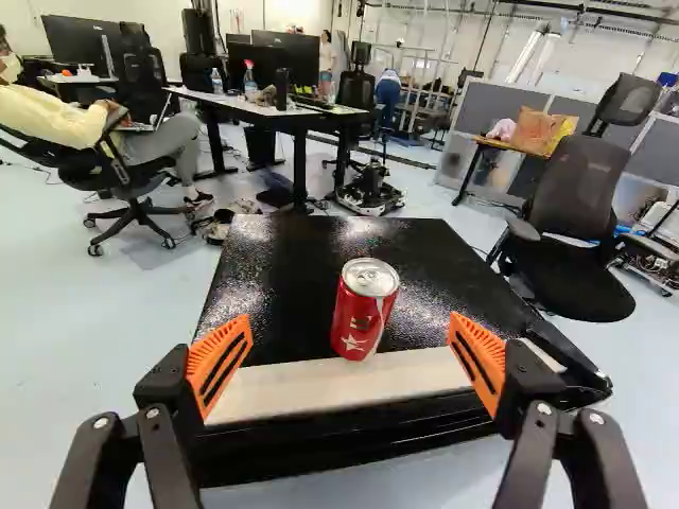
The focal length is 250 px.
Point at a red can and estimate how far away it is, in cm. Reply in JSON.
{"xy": [368, 281], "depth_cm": 23.1}
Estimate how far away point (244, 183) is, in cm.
268.8
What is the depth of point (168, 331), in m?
1.16
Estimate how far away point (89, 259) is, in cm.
145.2
